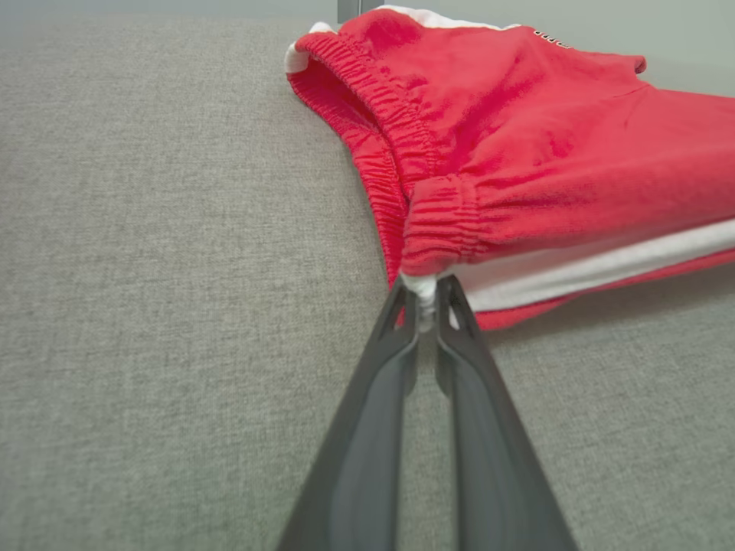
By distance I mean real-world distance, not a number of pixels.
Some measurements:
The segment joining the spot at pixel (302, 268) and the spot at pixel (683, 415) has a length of 5.9 in.
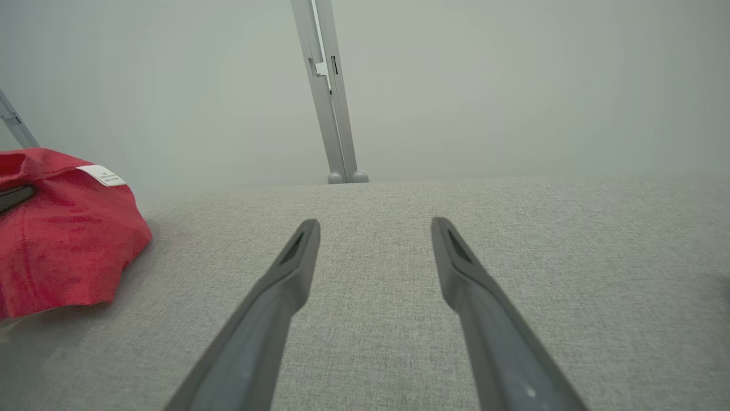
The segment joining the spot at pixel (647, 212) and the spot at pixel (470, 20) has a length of 17.0 in.
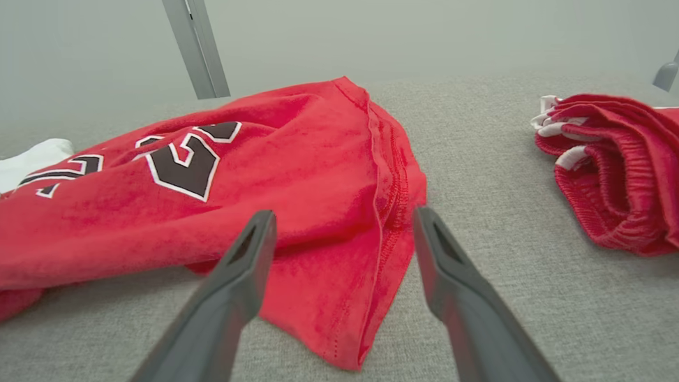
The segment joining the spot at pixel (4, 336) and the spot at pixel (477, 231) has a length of 10.7 in.
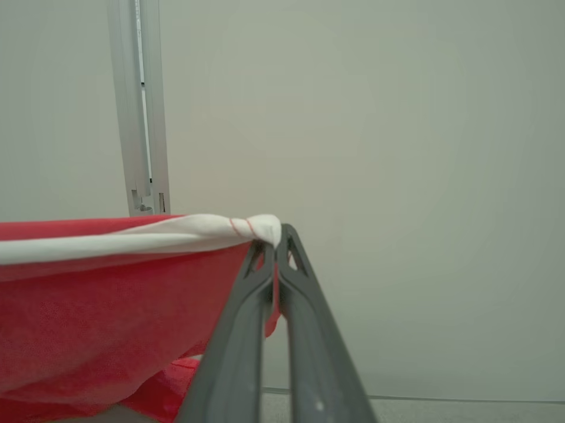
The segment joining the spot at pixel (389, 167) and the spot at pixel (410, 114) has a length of 3.5 in.
